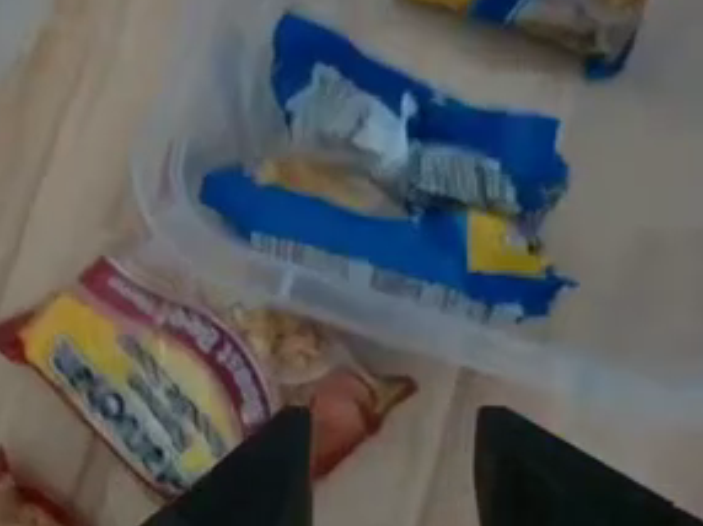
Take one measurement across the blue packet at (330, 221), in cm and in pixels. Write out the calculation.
Physical size ≈ 11.2 cm
Edge pixels: (205, 184), (558, 289)
Apparent size = √((558 − 205)² + (289 − 184)²) = 368 px
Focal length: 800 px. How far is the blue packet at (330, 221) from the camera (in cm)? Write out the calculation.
Depth = focal length × physical size / apparent size = 800 × 11.2 / 368 = 24.3 cm
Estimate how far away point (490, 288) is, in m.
0.23
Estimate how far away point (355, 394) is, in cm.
32.7
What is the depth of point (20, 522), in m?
0.32
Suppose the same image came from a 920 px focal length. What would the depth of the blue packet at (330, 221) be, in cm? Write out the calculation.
Depth = focal length × physical size / apparent size = 920 × 11.2 / 368 = 28.0 cm
